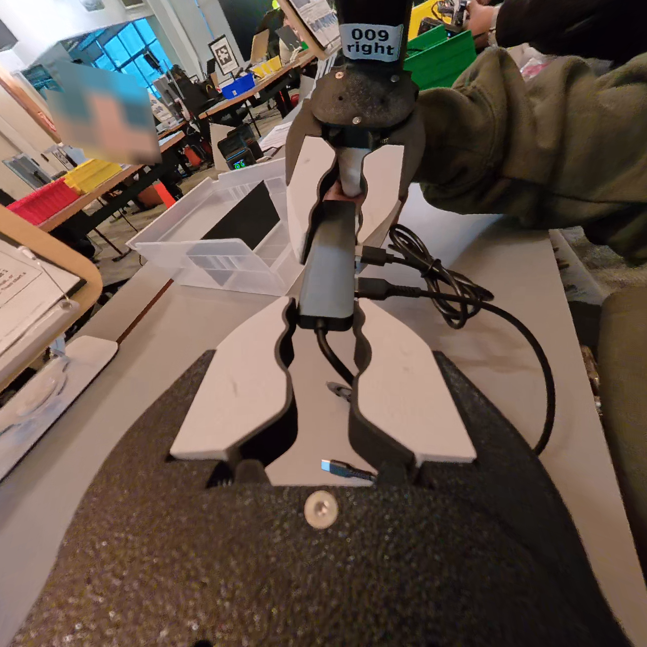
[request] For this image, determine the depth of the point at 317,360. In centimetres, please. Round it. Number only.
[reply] 28
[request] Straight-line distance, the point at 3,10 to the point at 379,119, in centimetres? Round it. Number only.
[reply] 795
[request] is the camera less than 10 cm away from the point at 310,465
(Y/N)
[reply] N
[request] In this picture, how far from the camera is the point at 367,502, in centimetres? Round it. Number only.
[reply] 5
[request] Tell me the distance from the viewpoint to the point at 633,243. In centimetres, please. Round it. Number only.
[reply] 25
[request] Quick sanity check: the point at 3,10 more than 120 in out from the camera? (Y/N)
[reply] Y
